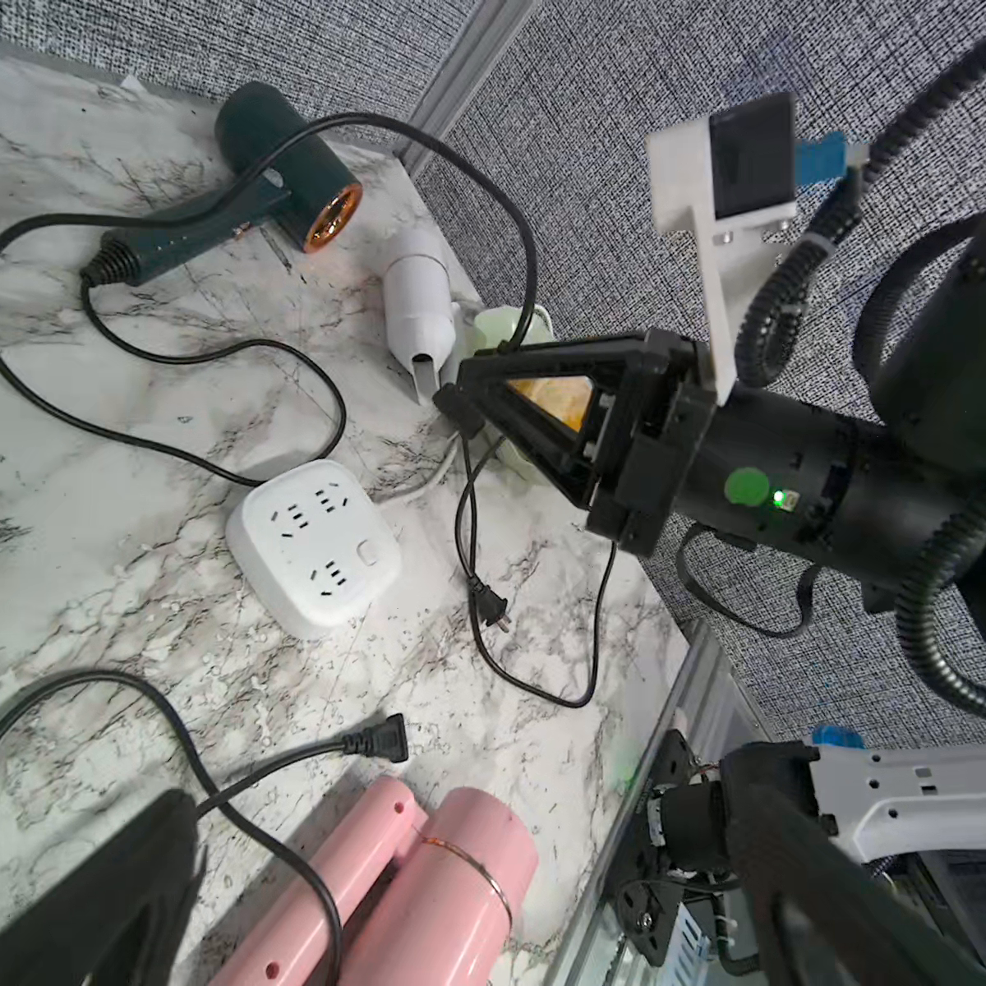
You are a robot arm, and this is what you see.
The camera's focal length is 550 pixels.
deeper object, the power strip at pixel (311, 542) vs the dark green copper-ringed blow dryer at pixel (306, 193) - the dark green copper-ringed blow dryer
